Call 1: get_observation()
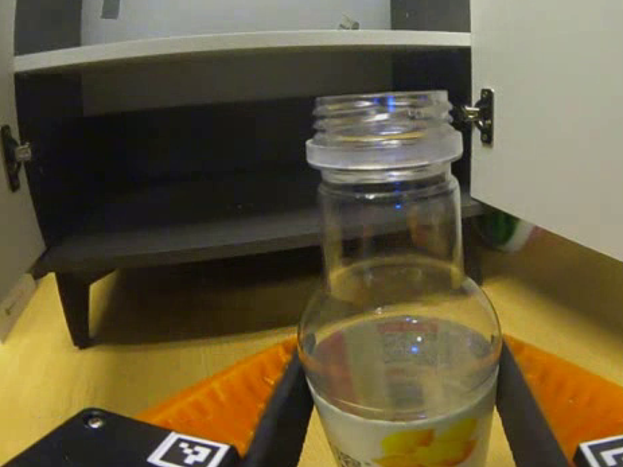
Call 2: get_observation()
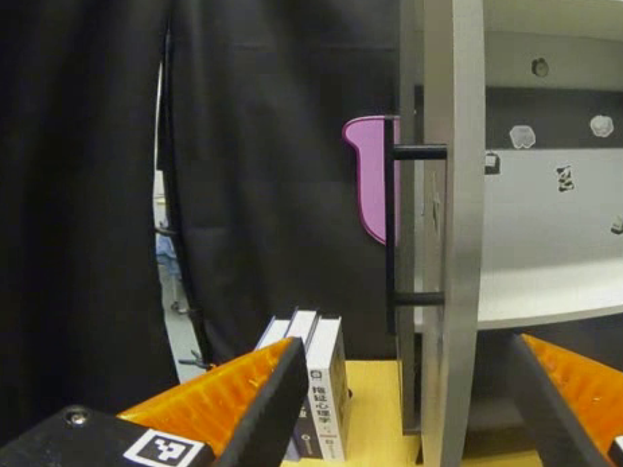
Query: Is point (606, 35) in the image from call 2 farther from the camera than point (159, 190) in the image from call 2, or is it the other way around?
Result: point (159, 190) in the image from call 2
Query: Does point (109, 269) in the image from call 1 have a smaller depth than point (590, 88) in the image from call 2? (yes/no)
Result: yes
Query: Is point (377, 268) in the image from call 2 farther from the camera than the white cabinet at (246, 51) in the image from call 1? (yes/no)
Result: yes
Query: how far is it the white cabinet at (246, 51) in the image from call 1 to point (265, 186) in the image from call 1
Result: approx. 22.8 centimetres
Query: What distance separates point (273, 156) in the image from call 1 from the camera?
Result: approx. 63.2 centimetres
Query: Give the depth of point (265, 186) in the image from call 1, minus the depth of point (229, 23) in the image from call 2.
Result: -13.8 centimetres
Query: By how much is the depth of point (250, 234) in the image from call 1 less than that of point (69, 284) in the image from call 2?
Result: 20.1 centimetres
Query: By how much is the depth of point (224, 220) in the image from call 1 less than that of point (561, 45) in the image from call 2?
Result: 13.3 centimetres
